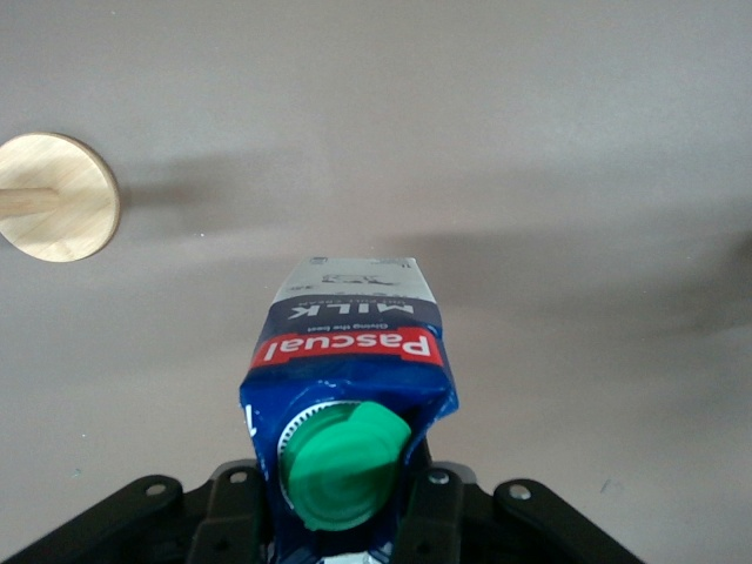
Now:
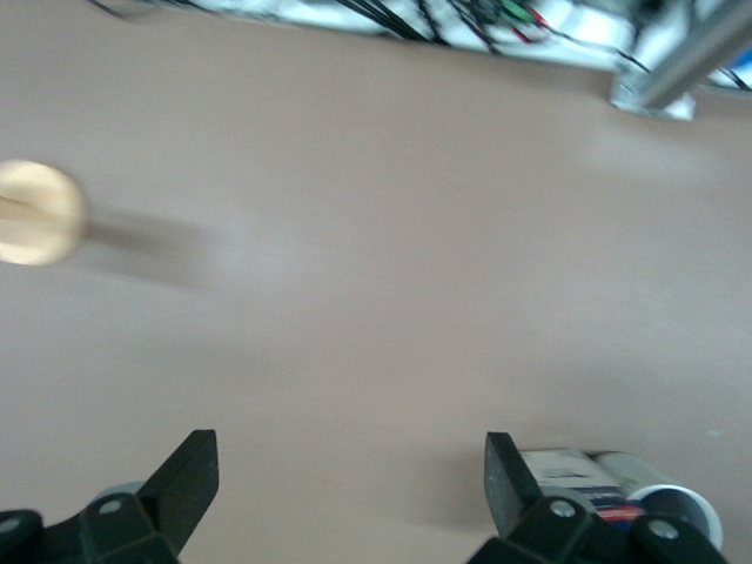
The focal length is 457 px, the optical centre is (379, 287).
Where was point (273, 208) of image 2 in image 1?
[338, 100]
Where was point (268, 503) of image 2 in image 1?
hidden
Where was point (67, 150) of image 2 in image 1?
[58, 106]
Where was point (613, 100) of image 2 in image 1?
out of view
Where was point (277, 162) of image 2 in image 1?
[324, 41]
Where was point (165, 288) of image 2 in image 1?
[248, 231]
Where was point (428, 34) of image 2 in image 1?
out of view
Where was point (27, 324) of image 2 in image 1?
[112, 320]
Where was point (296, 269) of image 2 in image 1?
[388, 162]
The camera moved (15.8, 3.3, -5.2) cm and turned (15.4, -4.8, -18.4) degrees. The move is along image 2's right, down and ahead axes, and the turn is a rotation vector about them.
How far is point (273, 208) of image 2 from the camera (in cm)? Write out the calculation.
Match in image 1: (338, 100)
Lens distortion: small
Corrected for the turn = (338, 100) rotated by (-15.4, 4.8, 18.4) degrees = (416, 233)
Parallax in x = 416 - 273 = 143 px
Pixels from centre = 416 - 379 = 37 px
Depth = (focal length * move right - pixels from centre * move ahead) / parallax = (457 * 15.8 - 37 * (-5.2)) / 143 = (7220.6 - (-192.4)) / 143 = 7413 / 143 = 51.8 cm
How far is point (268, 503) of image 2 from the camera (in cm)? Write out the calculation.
Match in image 1: hidden, so can't triangulate
Depth: about 50.1 cm
